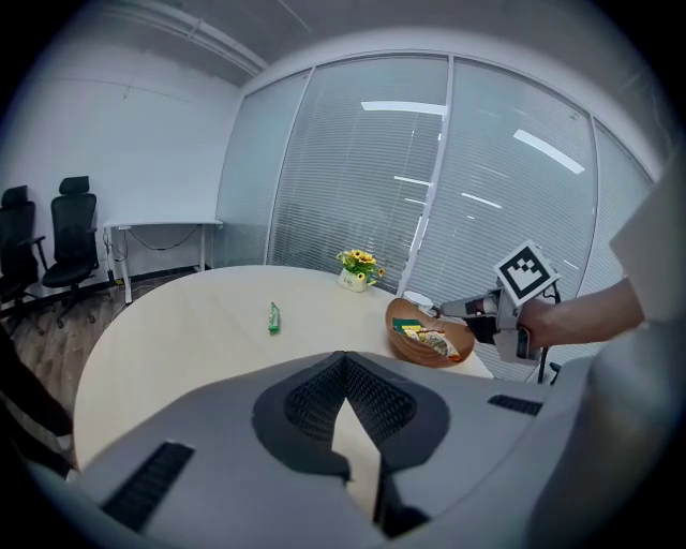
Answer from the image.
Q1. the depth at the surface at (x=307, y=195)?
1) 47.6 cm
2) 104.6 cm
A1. 2)

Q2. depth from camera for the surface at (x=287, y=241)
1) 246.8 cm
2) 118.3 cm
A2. 2)

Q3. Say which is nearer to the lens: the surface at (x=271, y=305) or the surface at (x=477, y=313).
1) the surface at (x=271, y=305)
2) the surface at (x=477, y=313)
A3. 2)

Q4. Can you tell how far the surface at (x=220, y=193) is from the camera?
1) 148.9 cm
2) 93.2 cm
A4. 1)

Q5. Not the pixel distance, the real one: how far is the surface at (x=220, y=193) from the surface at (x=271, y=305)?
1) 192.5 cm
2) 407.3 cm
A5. 1)

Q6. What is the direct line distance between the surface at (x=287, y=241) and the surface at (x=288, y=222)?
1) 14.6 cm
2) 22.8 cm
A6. 1)

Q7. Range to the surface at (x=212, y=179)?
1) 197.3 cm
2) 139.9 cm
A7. 2)

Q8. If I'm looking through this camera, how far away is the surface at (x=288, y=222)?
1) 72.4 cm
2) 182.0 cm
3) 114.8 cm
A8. 3)

